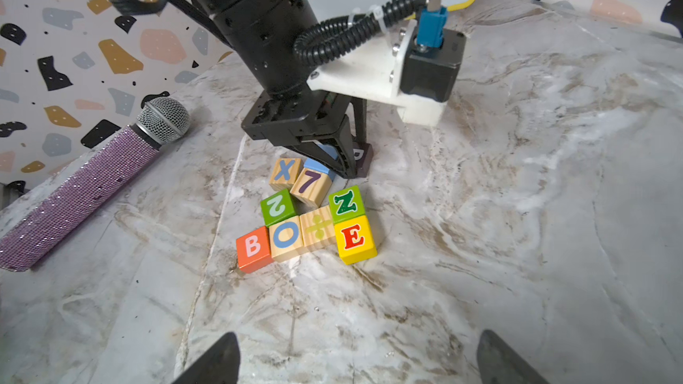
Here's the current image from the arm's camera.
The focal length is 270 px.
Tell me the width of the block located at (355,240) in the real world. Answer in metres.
Around 0.029m, I'd say.
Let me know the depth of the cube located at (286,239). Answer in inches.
Estimated at 9.1in.
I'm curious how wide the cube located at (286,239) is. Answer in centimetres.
It measures about 3.0cm.
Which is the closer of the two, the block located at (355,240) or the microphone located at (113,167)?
I'd say the block.
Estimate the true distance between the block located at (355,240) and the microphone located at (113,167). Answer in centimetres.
That's roughly 30.6cm.
